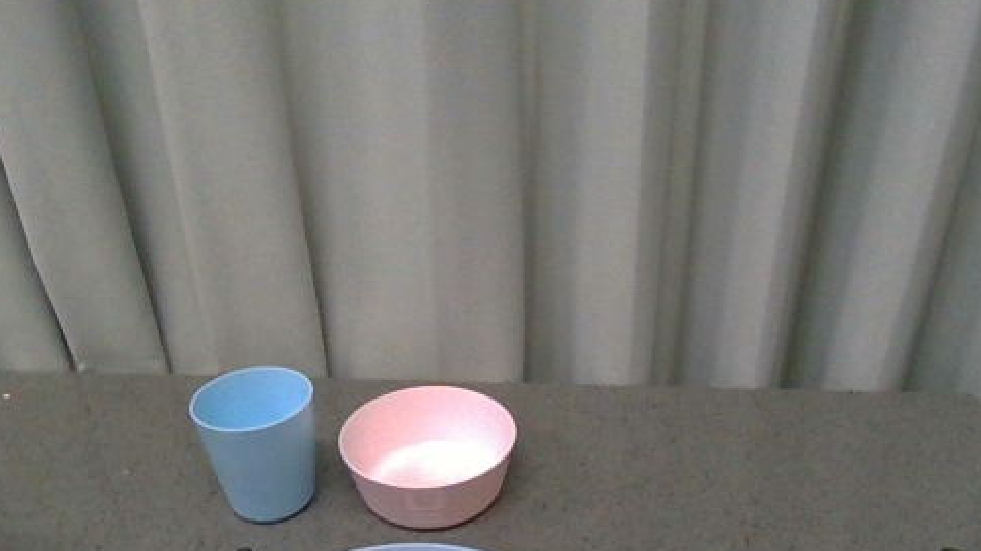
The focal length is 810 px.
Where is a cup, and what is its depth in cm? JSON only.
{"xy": [263, 430], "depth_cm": 48.9}
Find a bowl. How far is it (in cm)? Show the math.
Location: (426, 448)
Endpoints: (342, 457), (507, 457)
Size in pixels = 507 - 342 = 165 px
Actual size ≈ 11.1 cm
Distance from the camera = focal length · actual size / size in pixels = 810 · 11.1 / 165 = 54.5 cm
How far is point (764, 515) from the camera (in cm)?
53.7
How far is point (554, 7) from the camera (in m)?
0.567
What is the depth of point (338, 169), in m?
0.616
